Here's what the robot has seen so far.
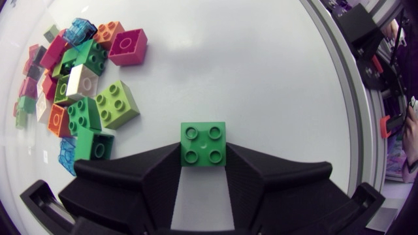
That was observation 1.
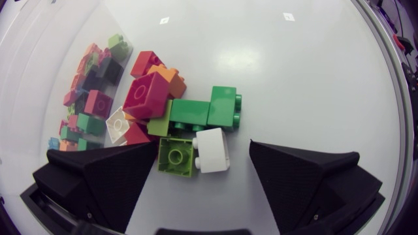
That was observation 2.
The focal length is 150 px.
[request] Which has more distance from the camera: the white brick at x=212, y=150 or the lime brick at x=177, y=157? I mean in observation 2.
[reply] the lime brick
